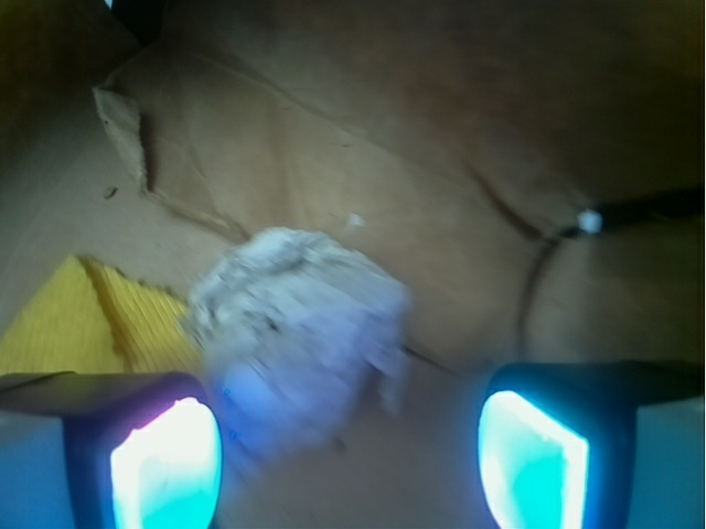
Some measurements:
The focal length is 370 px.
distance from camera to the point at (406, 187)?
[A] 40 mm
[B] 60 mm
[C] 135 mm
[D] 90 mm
C
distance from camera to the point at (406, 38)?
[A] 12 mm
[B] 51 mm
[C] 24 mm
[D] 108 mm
D
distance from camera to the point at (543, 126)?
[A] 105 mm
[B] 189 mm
A
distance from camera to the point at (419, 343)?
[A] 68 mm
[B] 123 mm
B
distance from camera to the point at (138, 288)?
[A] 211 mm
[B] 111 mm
B
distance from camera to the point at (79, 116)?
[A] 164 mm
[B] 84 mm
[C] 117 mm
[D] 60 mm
C
